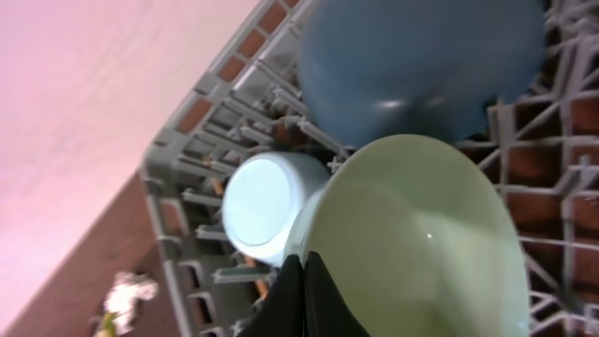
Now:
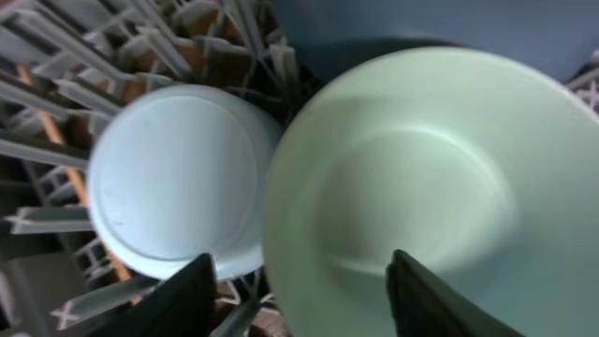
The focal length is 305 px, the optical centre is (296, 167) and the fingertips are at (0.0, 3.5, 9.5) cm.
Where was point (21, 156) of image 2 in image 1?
[205, 203]
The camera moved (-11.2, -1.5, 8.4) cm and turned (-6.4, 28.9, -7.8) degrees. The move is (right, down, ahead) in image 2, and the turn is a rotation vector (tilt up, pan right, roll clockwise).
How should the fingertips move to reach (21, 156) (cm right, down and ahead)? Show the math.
In image 1: (205, 203)
Lens distortion: small, but the shift is too small to rely on once the turn is undone
Depth by eye ≈ 17.9 cm
Right of the camera ≈ -16.4 cm
Down from the camera ≈ -0.6 cm
From the fingertips = (right, down, depth) - fingertips = (-16.4, -0.6, 17.9) - (0.0, 3.5, 9.5) = (-16.4, -4.1, 8.4) cm
Would closing now pinch that exact spot? no
